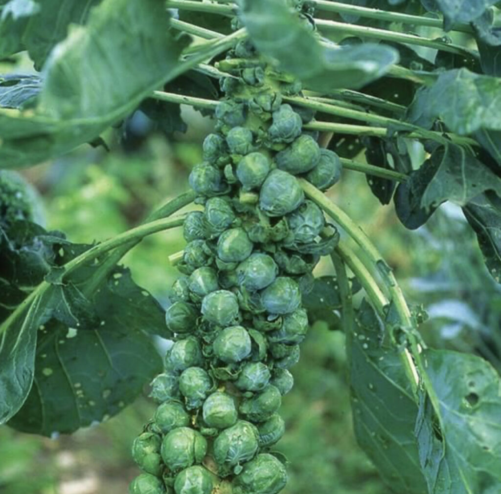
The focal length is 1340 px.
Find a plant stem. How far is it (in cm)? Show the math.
Pixel: (384, 132)
Edges: (305, 124), (477, 142)
Size in the image = sqrt((477 - 305)**2 + (142 - 124)**2) = 173 px
Physical size ~ 13.8 cm
Distance = focal length * physical size / size in the image = 1340 * 13.8 / 173 = 106.9 cm
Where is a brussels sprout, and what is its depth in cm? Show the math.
Pixel: (280, 193)
Edges: (268, 215), (290, 174)
Size in the image = sqrt((290 - 268)**2 + (215 - 174)**2) = 47 px
Physical size ~ 3.4 cm
Distance = focal length * physical size / size in the image = 1340 * 3.4 / 47 = 96.9 cm
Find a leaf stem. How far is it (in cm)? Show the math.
Pixel: (388, 35)
Edges: (314, 22), (477, 55)
Size in the image = sqrt((477 - 314)**2 + (55 - 22)**2) = 166 px
Physical size ~ 13.2 cm
Distance = focal length * physical size / size in the image = 1340 * 13.2 / 166 = 106.6 cm
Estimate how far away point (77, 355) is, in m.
1.265
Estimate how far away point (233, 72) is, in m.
1.029
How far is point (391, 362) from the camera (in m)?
1.224
